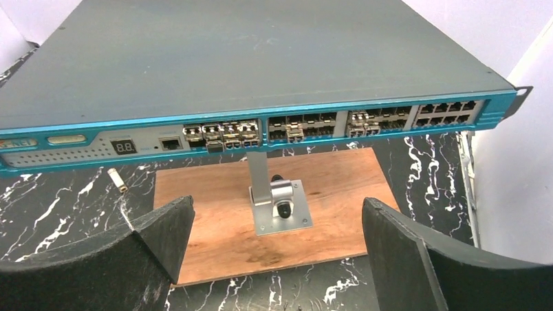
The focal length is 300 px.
Question: In this image, how far are the gripper's fingertips from the wooden board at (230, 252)? Roughly is fine.
Answer: Around 365mm, I'd say.

Question: how far forward along the gripper's axis is the small metal bracket at (523, 91) relative to the finger tips
Roughly is fine.
Answer: 144mm more.

Question: How far left or right of the fingertips is the small metal bracket at (523, 91)? Roughly is fine.
Answer: From here, 224mm to the right.

